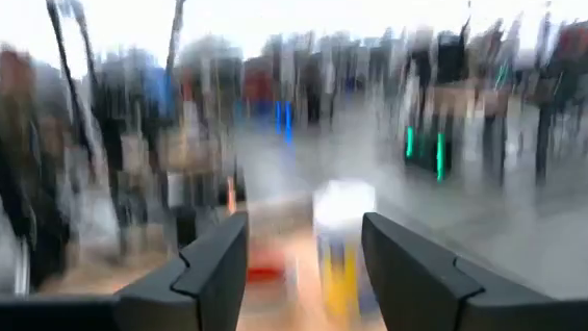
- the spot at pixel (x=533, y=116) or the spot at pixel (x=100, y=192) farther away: the spot at pixel (x=533, y=116)
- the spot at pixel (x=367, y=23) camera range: 4.54 meters
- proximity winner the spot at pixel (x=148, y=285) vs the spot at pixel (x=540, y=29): the spot at pixel (x=148, y=285)
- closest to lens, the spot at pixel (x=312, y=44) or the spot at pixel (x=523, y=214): the spot at pixel (x=523, y=214)
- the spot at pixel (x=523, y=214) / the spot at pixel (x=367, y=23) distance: 3.00 meters
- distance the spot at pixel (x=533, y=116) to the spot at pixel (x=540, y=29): 1.00 meters
